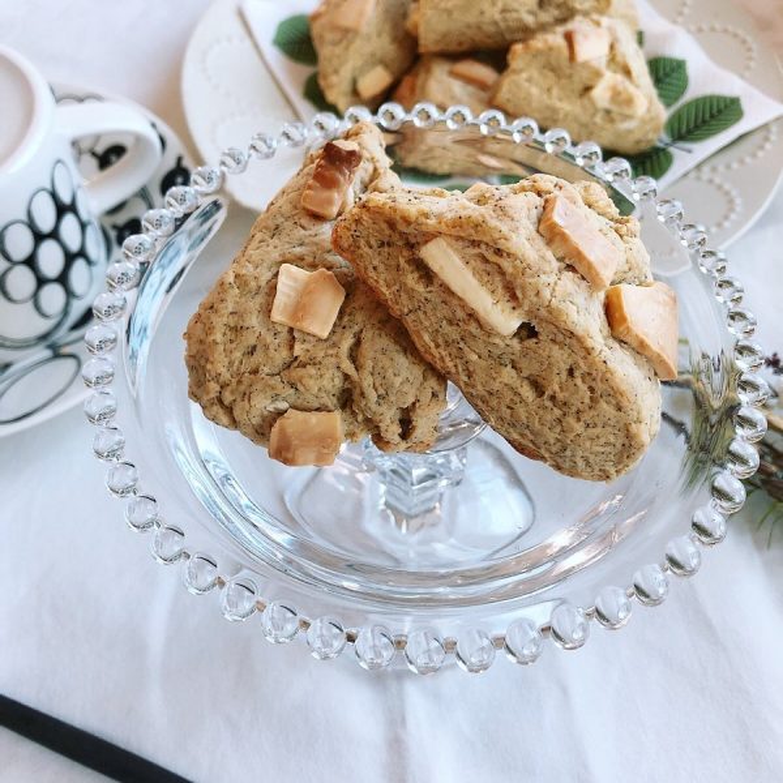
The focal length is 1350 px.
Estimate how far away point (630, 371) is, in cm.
38.3
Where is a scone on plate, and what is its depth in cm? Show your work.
Position in the image: (529, 311)
Edges: (372, 193), (659, 420)
Span in pixels = sqrt((659 - 372)^2 + (420 - 193)^2) = 366 px
Real span ≈ 10.3 cm
Depth = focal length * real span / span in pixels = 1350 * 10.3 / 366 = 38.0 cm
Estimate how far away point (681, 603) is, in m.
0.487
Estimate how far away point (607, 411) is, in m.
0.382
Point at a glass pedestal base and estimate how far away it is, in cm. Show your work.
Position in the image: (418, 503)
Edges: (285, 500), (533, 508)
Span in pixels = sqrt((533 - 285)^2 + (508 - 500)^2) = 248 px
Real span ≈ 8.9 cm
Depth = focal length * real span / span in pixels = 1350 * 8.9 / 248 = 48.4 cm
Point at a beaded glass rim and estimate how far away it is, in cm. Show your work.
Position in the image: (380, 636)
Edges: (88, 364), (756, 469)
Span in pixels = sqrt((756 - 88)^2 + (469 - 364)^2) = 676 px
Real span ≈ 19.5 cm
Depth = focal length * real span / span in pixels = 1350 * 19.5 / 676 = 38.9 cm
